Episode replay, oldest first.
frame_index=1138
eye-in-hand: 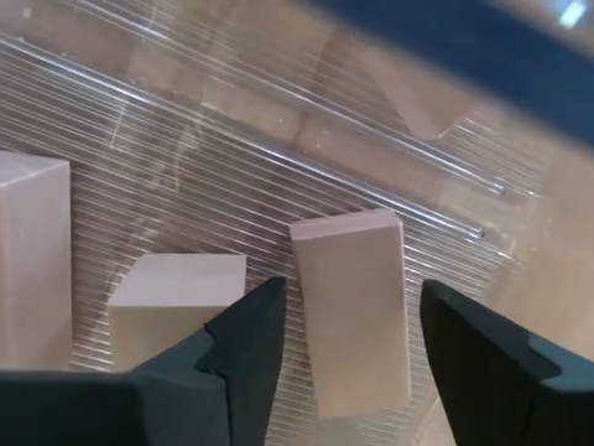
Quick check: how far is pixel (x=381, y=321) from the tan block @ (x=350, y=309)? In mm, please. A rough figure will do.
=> 10 millimeters
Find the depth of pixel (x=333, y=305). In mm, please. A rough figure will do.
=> 105 millimeters
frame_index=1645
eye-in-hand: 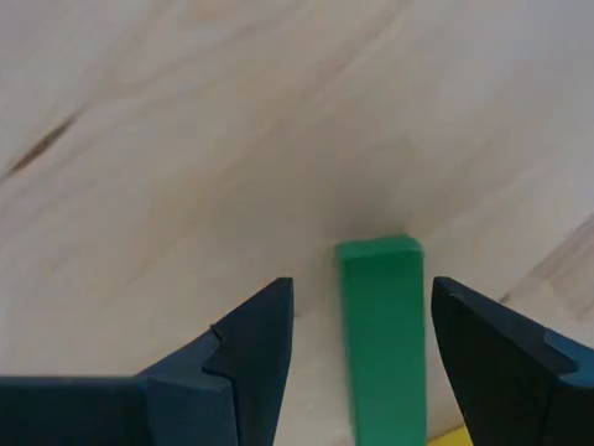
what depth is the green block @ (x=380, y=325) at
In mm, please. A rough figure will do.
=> 126 millimeters
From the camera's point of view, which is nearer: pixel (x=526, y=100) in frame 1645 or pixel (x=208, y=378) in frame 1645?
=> pixel (x=208, y=378) in frame 1645
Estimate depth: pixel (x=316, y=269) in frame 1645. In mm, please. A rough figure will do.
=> 136 millimeters
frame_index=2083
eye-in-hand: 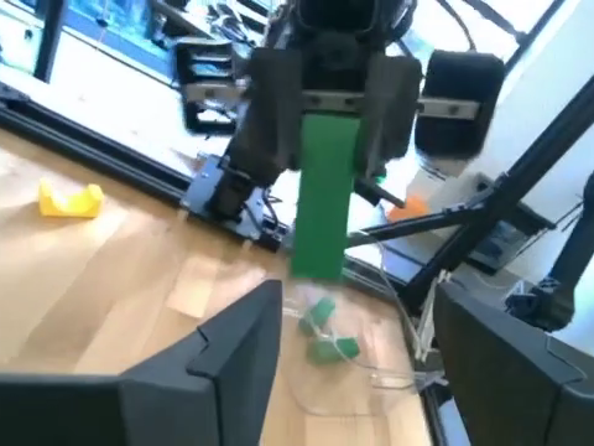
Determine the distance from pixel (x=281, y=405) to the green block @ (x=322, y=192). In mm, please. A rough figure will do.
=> 328 millimeters
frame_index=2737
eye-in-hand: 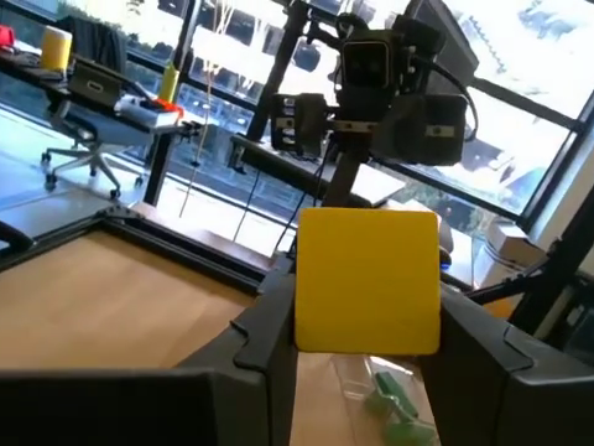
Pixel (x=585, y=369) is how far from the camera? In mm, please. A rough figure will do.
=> 56 millimeters
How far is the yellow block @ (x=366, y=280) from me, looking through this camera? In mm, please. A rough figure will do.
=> 90 millimeters
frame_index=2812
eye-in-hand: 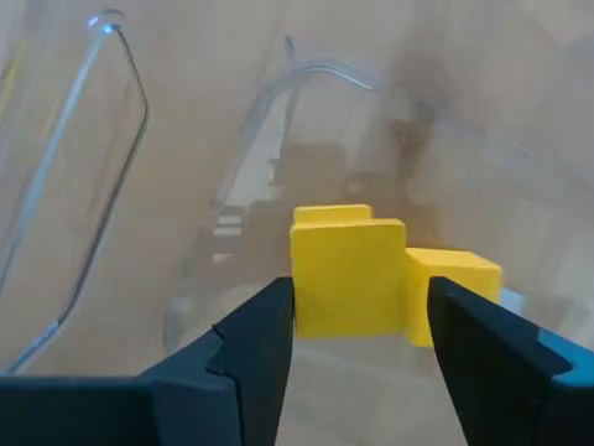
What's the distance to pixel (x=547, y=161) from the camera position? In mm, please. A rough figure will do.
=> 174 millimeters
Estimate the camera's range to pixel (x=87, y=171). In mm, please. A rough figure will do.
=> 170 millimeters
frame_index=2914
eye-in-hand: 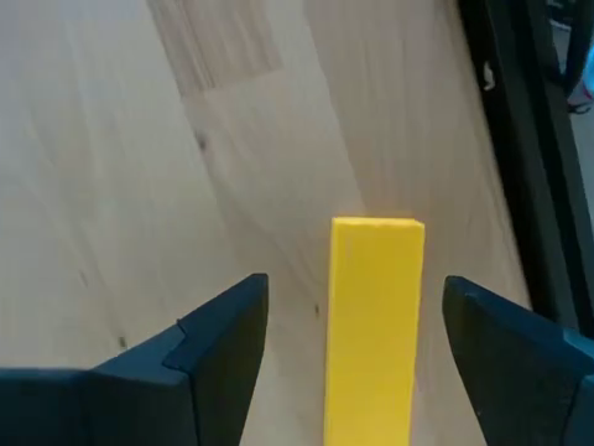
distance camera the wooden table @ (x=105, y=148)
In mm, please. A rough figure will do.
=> 142 millimeters
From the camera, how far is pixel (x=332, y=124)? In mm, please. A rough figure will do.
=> 142 millimeters
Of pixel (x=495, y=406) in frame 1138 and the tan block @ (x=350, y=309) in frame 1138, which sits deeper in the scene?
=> the tan block @ (x=350, y=309) in frame 1138
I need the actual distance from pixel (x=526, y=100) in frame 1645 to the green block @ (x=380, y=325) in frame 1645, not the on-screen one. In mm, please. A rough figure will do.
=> 90 millimeters
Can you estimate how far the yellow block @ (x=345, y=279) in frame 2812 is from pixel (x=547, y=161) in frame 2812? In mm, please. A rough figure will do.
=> 122 millimeters
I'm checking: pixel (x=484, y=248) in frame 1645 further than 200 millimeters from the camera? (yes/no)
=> no
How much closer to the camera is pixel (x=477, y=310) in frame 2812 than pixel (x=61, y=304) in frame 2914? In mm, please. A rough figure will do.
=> 68 millimeters
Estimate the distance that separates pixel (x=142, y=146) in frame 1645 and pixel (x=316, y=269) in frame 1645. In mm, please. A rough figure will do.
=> 66 millimeters
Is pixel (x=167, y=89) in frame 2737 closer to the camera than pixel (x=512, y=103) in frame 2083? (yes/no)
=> yes
